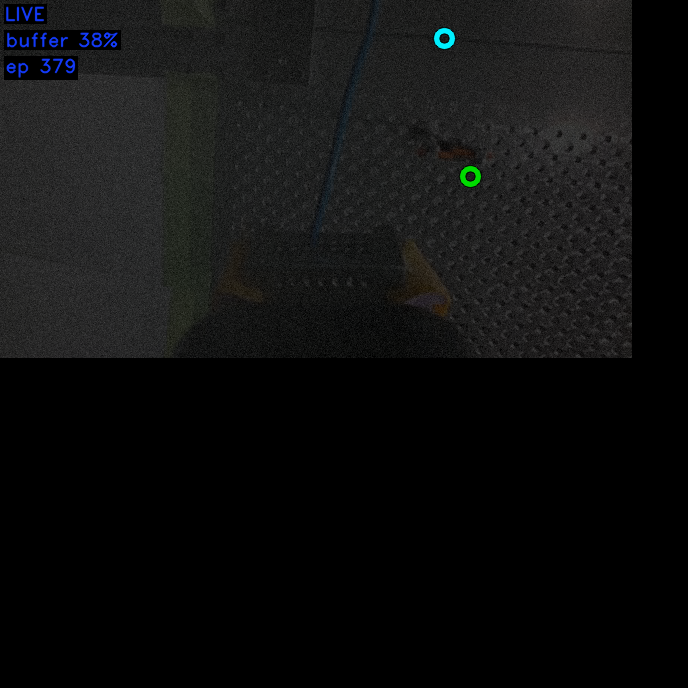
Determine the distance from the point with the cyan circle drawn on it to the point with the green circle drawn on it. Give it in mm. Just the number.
122

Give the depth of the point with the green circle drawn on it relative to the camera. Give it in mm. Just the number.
403

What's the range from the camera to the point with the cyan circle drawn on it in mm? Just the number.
384

